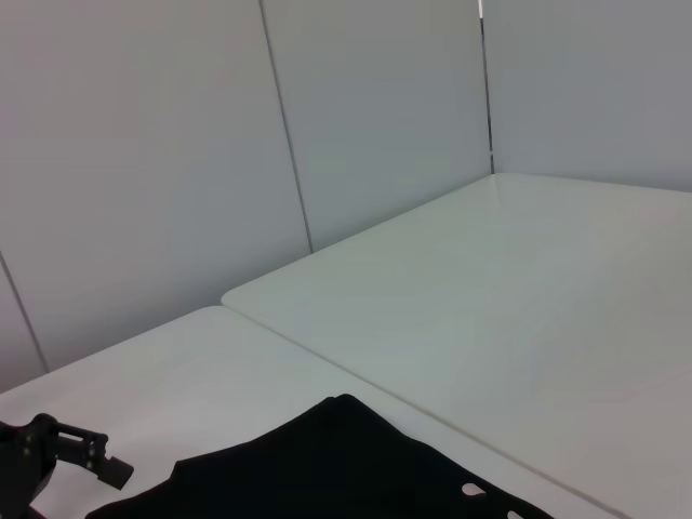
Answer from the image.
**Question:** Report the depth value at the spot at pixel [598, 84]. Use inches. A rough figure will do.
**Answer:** 38 inches

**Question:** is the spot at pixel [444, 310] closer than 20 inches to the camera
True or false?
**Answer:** false

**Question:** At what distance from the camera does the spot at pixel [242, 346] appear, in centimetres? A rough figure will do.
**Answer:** 75 centimetres

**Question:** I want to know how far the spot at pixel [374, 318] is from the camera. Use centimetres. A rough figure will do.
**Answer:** 76 centimetres

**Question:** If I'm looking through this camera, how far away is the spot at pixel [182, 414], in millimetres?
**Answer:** 638 millimetres

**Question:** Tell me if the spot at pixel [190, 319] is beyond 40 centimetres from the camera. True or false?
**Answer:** true

